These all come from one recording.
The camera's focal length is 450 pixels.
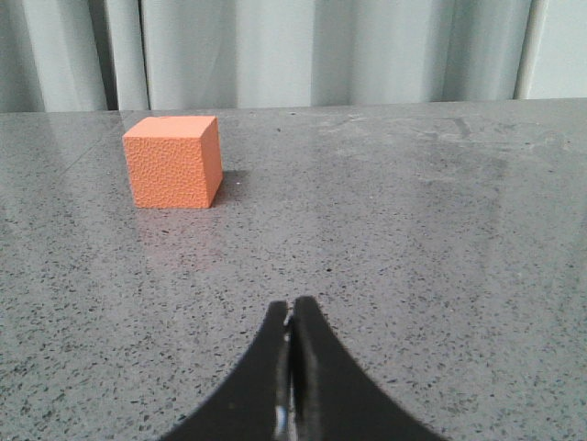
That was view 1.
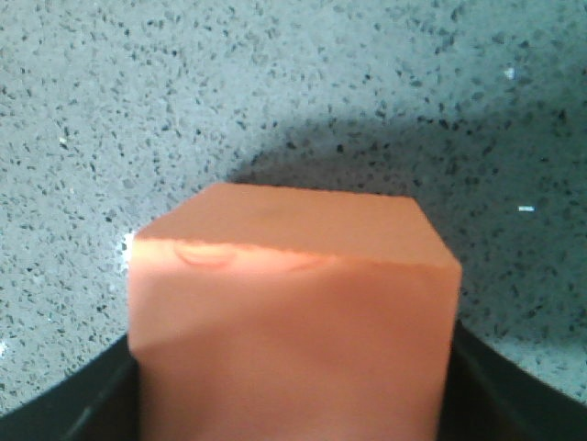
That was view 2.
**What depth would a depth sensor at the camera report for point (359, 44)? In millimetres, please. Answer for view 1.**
631 millimeters

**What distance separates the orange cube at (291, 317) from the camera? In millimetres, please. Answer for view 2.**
81 millimeters

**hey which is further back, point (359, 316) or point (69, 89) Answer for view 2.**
Point (69, 89)

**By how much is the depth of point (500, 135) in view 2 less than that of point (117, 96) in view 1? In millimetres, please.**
522 millimeters

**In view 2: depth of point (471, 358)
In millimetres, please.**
81 millimeters

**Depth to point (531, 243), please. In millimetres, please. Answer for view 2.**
131 millimeters

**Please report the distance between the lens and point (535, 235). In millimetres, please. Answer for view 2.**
130 millimeters

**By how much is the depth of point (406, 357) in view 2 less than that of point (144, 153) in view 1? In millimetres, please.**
262 millimeters

